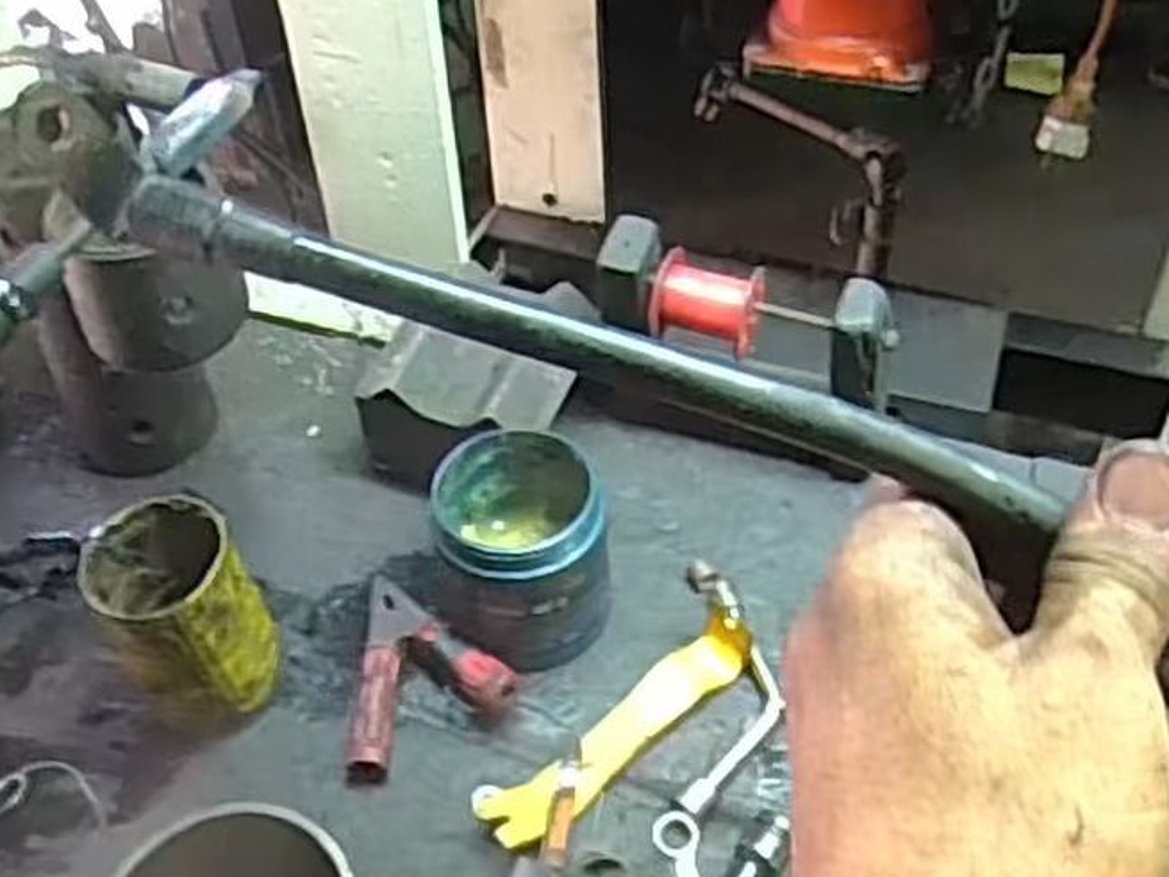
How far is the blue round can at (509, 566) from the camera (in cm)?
68.7
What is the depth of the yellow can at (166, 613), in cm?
66.7
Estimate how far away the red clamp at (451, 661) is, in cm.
68.0
